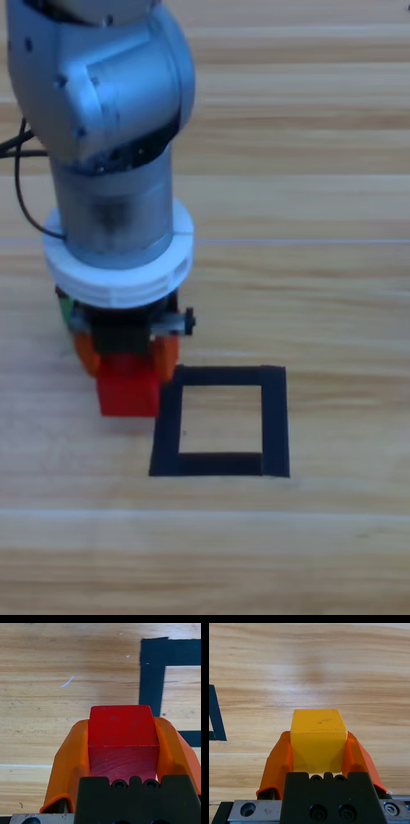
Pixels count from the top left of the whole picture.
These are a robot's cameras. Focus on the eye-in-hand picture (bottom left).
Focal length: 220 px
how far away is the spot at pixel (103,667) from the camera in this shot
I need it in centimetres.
16.9 cm

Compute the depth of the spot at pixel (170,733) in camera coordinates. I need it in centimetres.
11.5 cm

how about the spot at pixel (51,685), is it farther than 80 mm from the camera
yep

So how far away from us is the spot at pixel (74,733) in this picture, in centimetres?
12.1 cm

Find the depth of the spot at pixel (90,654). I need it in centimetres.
16.4 cm

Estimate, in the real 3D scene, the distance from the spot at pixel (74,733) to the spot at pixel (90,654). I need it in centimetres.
7.3 cm

